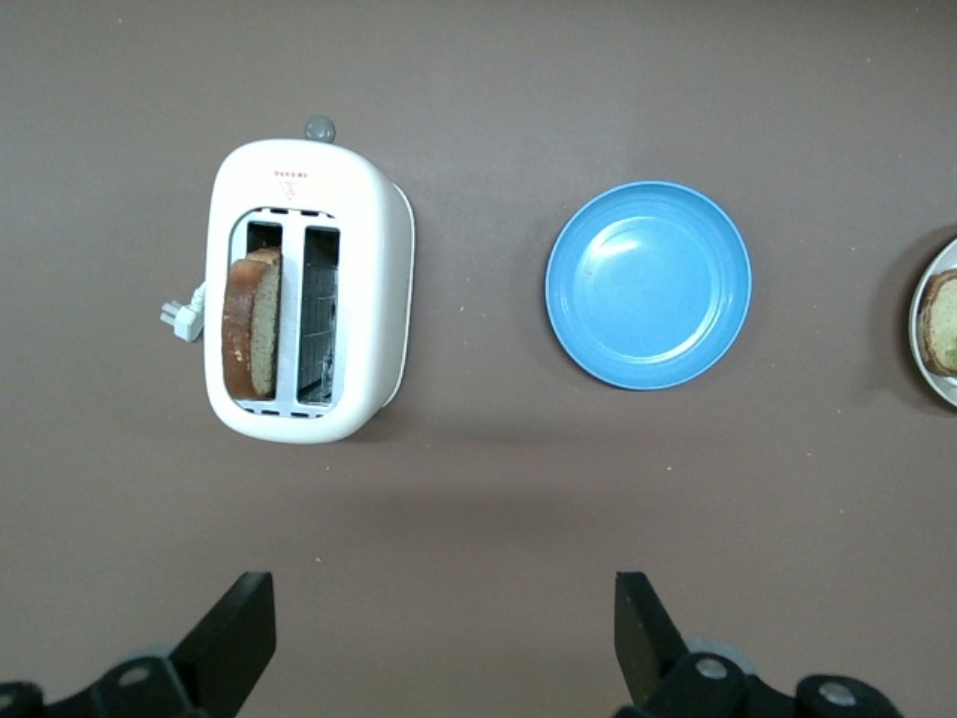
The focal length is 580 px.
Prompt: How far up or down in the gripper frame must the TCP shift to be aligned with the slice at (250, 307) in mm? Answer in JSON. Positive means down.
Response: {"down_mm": -81}

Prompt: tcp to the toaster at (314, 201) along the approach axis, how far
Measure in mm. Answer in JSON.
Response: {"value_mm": 252}

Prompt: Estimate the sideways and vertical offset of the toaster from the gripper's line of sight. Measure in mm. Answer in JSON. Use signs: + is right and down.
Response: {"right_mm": -107, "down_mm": -155}

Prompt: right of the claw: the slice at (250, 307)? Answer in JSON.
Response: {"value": false}

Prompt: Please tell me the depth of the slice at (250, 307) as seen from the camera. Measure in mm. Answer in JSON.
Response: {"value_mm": 371}

